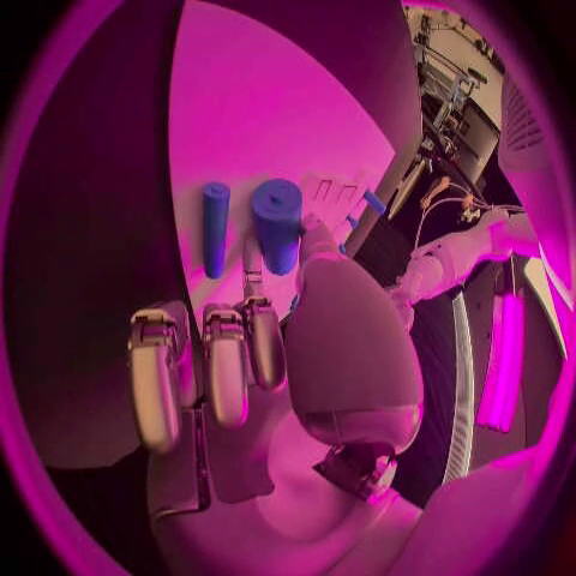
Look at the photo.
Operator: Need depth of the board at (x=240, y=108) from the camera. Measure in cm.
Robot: about 6.2cm
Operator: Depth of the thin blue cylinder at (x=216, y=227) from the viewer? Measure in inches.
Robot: about 3.2in
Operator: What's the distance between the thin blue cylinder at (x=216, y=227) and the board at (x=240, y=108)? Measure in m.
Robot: about 0.053m
